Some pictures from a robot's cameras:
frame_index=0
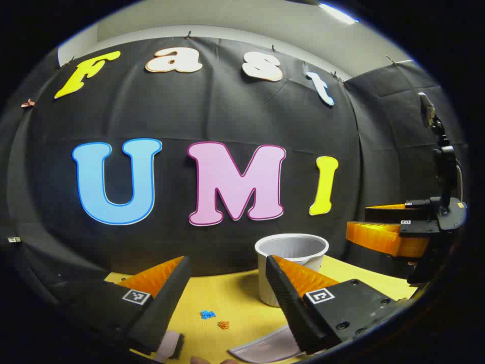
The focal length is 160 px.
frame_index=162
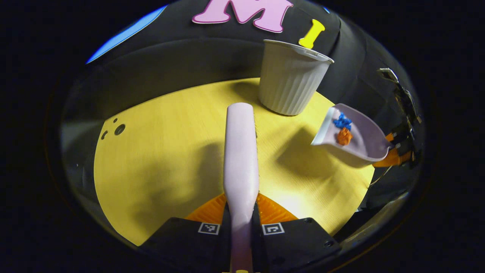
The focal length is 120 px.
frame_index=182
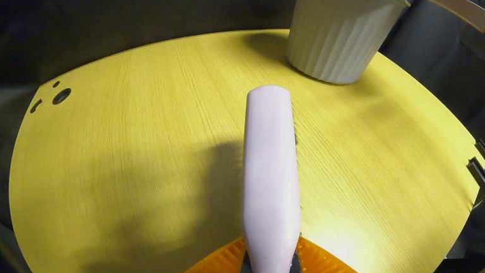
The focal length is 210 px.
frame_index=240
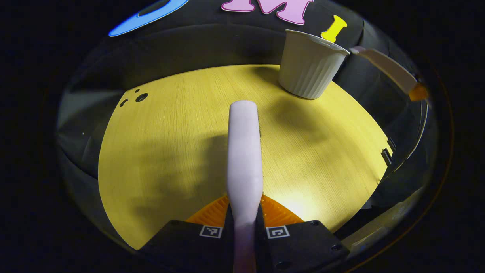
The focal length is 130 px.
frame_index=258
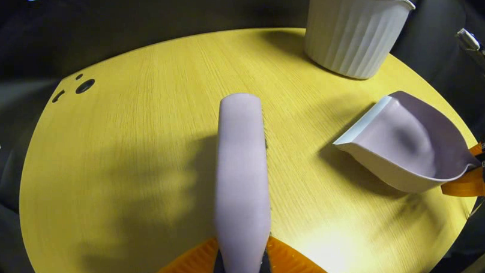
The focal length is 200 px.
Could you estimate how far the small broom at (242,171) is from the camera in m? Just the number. 0.114
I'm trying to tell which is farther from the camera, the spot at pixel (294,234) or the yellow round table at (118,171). yellow round table at (118,171)
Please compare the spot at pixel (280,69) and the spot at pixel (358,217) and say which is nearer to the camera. spot at pixel (358,217)
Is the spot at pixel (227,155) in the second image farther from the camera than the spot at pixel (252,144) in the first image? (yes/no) No
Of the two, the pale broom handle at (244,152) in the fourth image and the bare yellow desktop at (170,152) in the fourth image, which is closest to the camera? pale broom handle
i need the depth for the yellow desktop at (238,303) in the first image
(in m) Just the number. 0.406
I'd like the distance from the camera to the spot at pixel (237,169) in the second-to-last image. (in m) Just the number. 0.108
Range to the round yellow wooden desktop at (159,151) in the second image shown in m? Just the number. 0.219
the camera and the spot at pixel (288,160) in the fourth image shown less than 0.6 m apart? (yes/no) Yes
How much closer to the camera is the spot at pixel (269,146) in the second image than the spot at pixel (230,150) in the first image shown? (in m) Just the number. 0.284
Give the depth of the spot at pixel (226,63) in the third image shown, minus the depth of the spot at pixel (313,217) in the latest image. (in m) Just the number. 0.166
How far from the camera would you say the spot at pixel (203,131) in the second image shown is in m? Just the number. 0.268
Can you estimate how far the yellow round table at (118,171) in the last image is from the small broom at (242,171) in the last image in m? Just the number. 0.163
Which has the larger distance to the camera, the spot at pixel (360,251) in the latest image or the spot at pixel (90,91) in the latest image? spot at pixel (90,91) in the latest image
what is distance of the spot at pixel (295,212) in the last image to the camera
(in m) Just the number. 0.168
